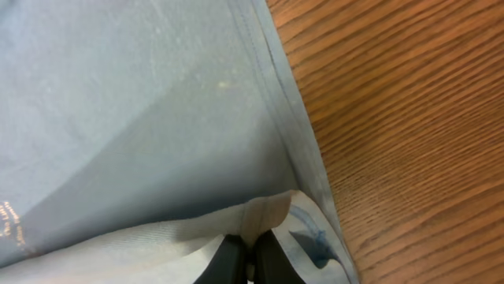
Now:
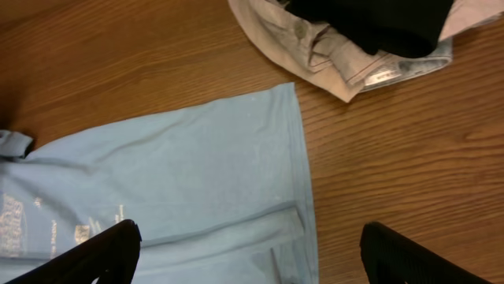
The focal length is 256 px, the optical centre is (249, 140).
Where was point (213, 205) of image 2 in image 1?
[121, 135]
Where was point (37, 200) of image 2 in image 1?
out of view
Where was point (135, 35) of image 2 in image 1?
out of view
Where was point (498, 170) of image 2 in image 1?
out of view
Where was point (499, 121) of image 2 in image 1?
out of view
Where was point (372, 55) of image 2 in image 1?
out of view
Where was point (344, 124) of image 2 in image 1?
out of view
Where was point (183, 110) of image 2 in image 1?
out of view
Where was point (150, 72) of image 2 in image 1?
out of view
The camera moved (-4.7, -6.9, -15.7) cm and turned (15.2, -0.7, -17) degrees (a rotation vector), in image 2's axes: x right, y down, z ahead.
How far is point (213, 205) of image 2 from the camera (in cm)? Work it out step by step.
Same point in image 1: (121, 135)
Lens distortion: small
Corrected for the turn = (121, 135) rotated by (-15.2, 0.7, 17) degrees = (121, 165)
Shift in x = 121 - 213 = -92 px
Pixels from centre = 121 - 249 = -128 px
Depth = (focal length · move right - pixels from centre · move ahead) / shift = (256 · (-4.7) - (-128) · (-15.7)) / (-92) = (-1203.2 - 2009.6) / (-92) = -3212.8 / (-92) = 34.9 cm
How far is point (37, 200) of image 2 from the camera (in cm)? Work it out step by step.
Same point in image 1: out of view, so can't triangulate
Depth by eye ≈ 38.7 cm
